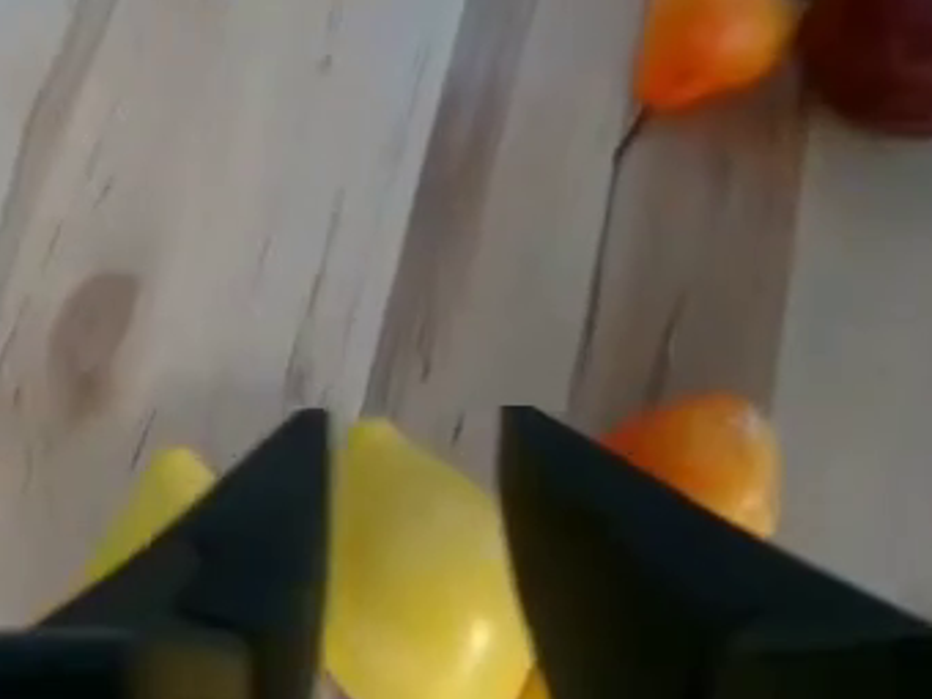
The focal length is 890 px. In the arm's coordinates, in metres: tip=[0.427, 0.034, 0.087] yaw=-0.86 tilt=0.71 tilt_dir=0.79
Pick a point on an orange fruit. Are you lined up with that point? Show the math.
Orange fruit: pixel (697, 453)
Going straight down, the gripper lands at: (423, 489)
Error right in the image ≈ 0.054 m
Error up in the image ≈ 0.008 m
Image right, in the arm's axes = (cos(yaw), sin(yaw)) = (cos(-0.86), sin(-0.86)) = (0.652, -0.758)
Image up, in the arm's axes = (-sin(yaw), cos(yaw)) = (0.758, 0.652)
Move = error right · image right + error up · image up = 0.054 · (0.652, -0.758) + 0.008 · (0.758, 0.652) = (0.041, -0.036) m
New position = tip + move = (0.427, 0.034) + (0.041, -0.036) = (0.468, -0.002) m
Distance to move = √(0.041² + (-0.036)²) = 0.055 m
Lined up (within 0.02 m)? 0.055 ≥ 0.02, so no
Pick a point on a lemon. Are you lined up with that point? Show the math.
Lemon: pixel (407, 587)
Going straight down, the gripper lands at: (423, 489)
Error right in the image ≈ -0.003 m
Error up in the image ≈ -0.017 m
Image right, in the arm's axes = (cos(yaw), sin(yaw)) = (cos(-0.86), sin(-0.86)) = (0.652, -0.758)
Image up, in the arm's axes = (-sin(yaw), cos(yaw)) = (0.758, 0.652)
Move = error right · image right + error up · image up = -0.003 · (0.652, -0.758) + (-0.017) · (0.758, 0.652) = (-0.015, -0.009) m
New position = tip + move = (0.427, 0.034) + (-0.015, -0.009) = (0.412, 0.025) m
Distance to move = √((-0.015)² + (-0.009)²) = 0.017 m
Lined up (within 0.02 m)? 0.017 < 0.02, so yes
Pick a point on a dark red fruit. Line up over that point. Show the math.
Dark red fruit: pixel (922, 26)
Going straight down, the gripper lands at: (423, 489)
Error right in the image ≈ 0.105 m
Error up in the image ≈ 0.091 m
Image right, in the arm's axes = (cos(yaw), sin(yaw)) = (cos(-0.86), sin(-0.86)) = (0.652, -0.758)
Image up, in the arm's axes = (-sin(yaw), cos(yaw)) = (0.758, 0.652)
Move = error right · image right + error up · image up = 0.105 · (0.652, -0.758) + 0.091 · (0.758, 0.652) = (0.137, -0.020) m
New position = tip + move = (0.427, 0.034) + (0.137, -0.020) = (0.564, 0.014) m
Distance to move = √(0.137² + (-0.020)²) = 0.138 m
Lined up to begin with (within 0.02 m)? 0.138 ≥ 0.02, so no
